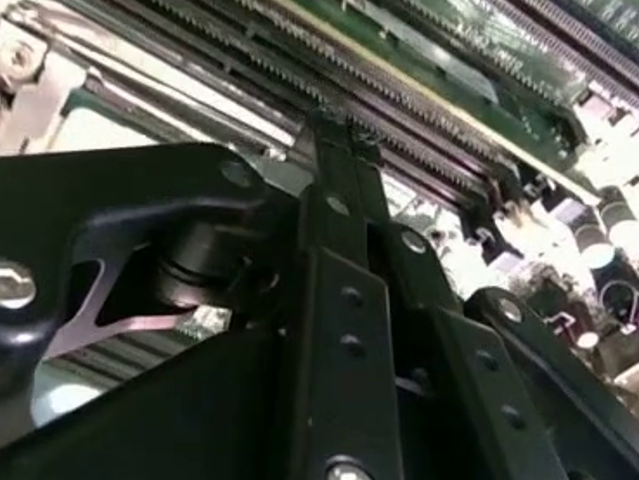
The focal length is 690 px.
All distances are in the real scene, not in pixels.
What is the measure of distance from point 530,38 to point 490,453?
0.102 m

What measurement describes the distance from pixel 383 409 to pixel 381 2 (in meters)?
0.095

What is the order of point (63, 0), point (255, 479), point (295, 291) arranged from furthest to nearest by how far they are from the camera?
point (63, 0) → point (295, 291) → point (255, 479)

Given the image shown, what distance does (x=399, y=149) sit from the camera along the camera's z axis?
16.8cm

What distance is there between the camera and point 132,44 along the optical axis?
15.0 cm

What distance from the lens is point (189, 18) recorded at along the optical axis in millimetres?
146

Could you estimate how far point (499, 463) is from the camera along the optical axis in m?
0.076

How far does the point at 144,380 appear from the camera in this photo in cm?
7.3

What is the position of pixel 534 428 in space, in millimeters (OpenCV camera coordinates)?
(25, 22, 85)

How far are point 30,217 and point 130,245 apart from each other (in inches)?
0.72

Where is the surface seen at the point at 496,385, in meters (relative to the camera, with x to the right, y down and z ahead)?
(0.022, 0.018, 0.089)

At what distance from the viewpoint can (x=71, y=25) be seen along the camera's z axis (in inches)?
5.77

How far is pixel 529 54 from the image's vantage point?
15.2 cm

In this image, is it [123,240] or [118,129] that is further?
[118,129]

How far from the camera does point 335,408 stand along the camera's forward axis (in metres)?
0.072

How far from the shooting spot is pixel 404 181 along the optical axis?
171mm

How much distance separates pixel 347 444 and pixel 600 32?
11.1 centimetres

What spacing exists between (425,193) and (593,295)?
2.53 inches

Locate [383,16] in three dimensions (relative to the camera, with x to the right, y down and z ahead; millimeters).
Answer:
(12, -43, 132)

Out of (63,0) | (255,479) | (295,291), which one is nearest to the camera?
(255,479)

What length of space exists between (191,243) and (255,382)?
3.3 centimetres

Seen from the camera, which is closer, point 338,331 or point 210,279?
point 338,331

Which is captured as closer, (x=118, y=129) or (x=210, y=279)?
(x=210, y=279)
